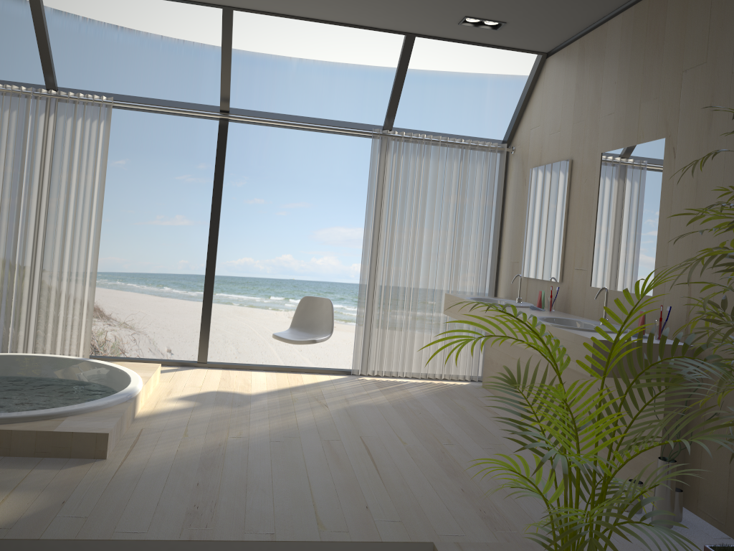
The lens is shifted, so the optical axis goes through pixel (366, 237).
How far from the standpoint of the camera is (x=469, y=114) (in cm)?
1553

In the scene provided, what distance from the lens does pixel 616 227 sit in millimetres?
3854

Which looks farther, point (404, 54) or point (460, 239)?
point (460, 239)

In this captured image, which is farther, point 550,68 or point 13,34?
point 13,34

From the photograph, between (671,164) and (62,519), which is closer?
(62,519)

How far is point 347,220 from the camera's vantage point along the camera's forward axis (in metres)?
15.6

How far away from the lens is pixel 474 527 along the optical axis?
103 inches

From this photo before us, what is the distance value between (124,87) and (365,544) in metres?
13.9

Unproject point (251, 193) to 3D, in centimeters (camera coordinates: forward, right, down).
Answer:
(1539, -279, -107)

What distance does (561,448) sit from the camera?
1.83m

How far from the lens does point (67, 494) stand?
8.53 feet

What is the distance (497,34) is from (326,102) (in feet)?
37.0

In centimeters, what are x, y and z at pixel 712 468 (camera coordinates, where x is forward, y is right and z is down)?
(289, 157, 105)

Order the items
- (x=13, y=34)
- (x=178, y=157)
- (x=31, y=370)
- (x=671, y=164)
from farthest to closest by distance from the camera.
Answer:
(x=178, y=157), (x=13, y=34), (x=31, y=370), (x=671, y=164)

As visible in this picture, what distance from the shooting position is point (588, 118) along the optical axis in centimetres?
430

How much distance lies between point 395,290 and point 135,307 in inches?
428

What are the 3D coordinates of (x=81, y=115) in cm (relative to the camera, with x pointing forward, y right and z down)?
(498, -224, -95)

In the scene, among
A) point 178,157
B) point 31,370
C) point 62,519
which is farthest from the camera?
point 178,157

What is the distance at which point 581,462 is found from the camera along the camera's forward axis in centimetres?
165

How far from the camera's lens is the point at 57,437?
298 cm

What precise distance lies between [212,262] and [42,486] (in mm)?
2702

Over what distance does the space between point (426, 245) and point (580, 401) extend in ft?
6.61

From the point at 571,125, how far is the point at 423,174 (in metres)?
1.36
